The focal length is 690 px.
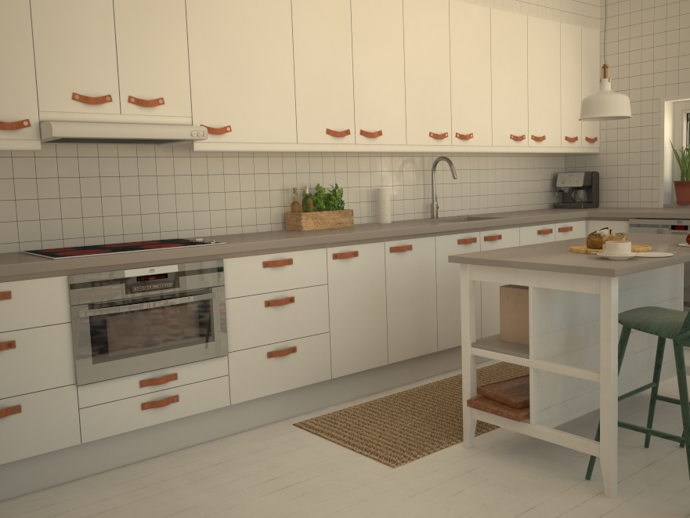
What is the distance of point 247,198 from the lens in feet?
12.9

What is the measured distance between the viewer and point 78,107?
3001 millimetres

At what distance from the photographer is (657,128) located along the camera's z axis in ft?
16.9

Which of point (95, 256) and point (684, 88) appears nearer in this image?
point (95, 256)

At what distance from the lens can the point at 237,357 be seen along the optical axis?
3306mm

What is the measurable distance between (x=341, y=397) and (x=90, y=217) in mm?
1594

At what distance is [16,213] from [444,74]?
2608 millimetres

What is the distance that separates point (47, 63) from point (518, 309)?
223 centimetres

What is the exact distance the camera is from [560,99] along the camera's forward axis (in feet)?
16.9

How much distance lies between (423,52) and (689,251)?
211 centimetres

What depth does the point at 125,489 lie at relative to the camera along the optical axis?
2821mm

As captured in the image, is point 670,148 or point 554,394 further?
point 670,148

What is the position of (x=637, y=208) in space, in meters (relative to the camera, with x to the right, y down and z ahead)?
(2.24, -0.39, 5.25)

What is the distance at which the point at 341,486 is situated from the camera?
276 cm

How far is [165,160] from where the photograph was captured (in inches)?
142

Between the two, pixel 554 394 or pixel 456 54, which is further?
pixel 456 54

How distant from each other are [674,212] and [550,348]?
223 cm

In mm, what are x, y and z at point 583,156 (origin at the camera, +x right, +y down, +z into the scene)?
(1967, -845, 5655)

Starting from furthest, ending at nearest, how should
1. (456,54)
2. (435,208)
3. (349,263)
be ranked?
(435,208) → (456,54) → (349,263)

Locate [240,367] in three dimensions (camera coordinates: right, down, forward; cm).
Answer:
(-49, 52, 332)

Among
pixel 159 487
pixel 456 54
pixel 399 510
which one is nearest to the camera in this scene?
pixel 399 510

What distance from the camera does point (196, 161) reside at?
3.72 metres

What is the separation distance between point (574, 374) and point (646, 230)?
2.46 metres
